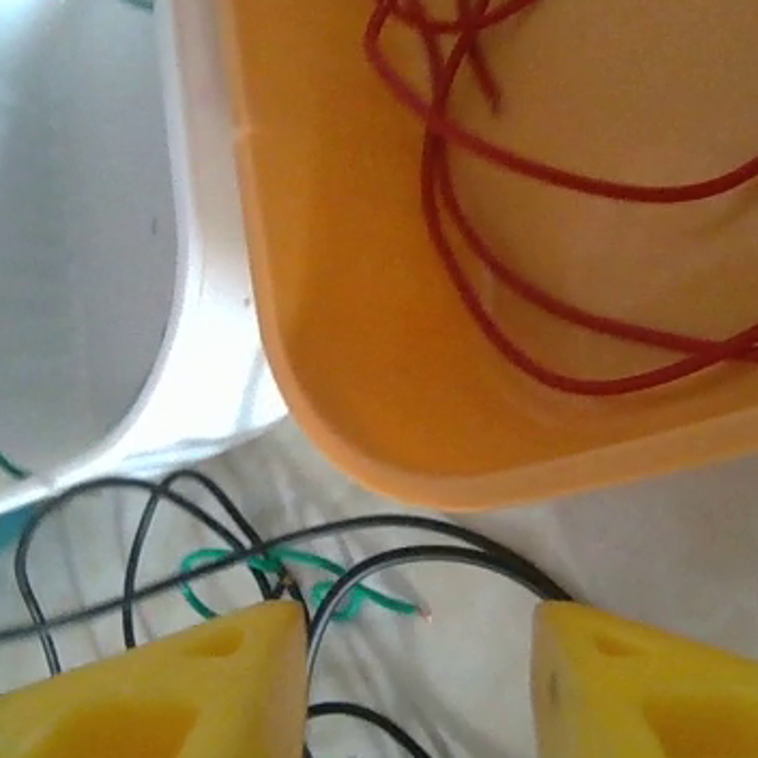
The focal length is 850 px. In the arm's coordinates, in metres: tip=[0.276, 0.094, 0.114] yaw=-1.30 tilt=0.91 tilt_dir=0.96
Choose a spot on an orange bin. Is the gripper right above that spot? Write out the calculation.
Orange bin: pixel (688, 48)
Spot straight below the gripper: (737, 575)
Offset right in the picture: about 0.001 m
Offset up in the picture: about 0.115 m
Picture right, in the arm's axes = (cos(yaw), sin(yaw)) = (cos(-1.30), sin(-1.30)) = (0.267, -0.964)
Picture up, in the arm's axes = (-sin(yaw), cos(yaw)) = (0.964, 0.267)
Move = offset right * picture right + offset up * picture up = 0.001 * (0.267, -0.964) + 0.115 * (0.964, 0.267) = (0.111, 0.030) m
New position = tip + move = (0.276, 0.094) + (0.111, 0.030) = (0.387, 0.124) m
Length of the move = sqrt(0.111^2 + 0.030^2) = 0.115 m
Lined up (within 0.02 m)? 0.115 >= 0.02, so no
